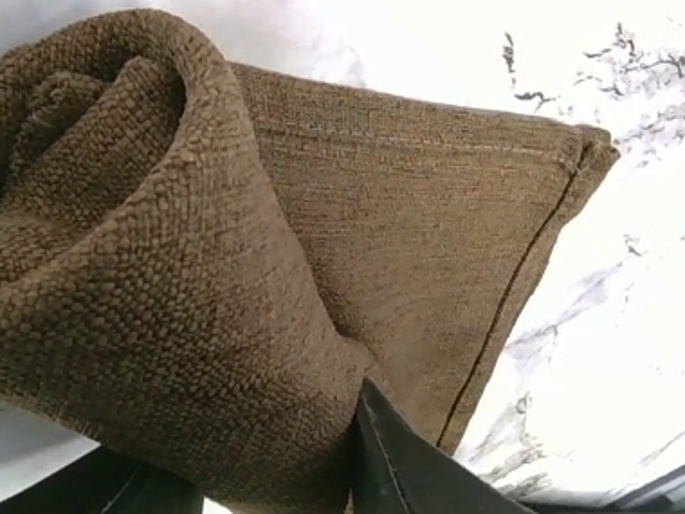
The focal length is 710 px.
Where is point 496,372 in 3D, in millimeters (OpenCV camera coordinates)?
(52, 39, 238)

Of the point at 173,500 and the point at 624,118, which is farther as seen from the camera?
the point at 624,118

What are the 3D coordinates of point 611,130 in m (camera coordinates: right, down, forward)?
(0.073, -0.034, 0.198)

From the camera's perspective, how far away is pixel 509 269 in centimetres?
20.1

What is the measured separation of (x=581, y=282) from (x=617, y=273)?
0.077 feet

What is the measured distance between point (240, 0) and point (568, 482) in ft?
1.06

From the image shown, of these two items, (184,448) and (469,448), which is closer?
(184,448)

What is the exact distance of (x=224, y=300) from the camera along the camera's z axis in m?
0.09

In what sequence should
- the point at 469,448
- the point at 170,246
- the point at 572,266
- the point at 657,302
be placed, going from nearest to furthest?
the point at 170,246 < the point at 572,266 < the point at 469,448 < the point at 657,302

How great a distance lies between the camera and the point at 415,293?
17.7 centimetres

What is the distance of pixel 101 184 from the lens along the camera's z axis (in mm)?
89

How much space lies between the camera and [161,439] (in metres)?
0.10

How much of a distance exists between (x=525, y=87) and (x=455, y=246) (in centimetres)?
4.0

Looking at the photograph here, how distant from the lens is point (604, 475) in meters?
0.40

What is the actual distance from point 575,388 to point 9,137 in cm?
25.6

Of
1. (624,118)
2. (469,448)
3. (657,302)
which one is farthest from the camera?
(657,302)

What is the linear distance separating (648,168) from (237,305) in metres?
0.17

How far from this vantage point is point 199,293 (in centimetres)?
8.7

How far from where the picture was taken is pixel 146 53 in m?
0.09

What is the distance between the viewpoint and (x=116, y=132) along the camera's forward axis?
0.09 meters

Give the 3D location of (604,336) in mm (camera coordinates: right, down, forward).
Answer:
(103, 32, 281)

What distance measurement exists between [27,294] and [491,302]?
0.495 feet

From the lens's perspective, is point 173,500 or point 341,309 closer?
point 173,500
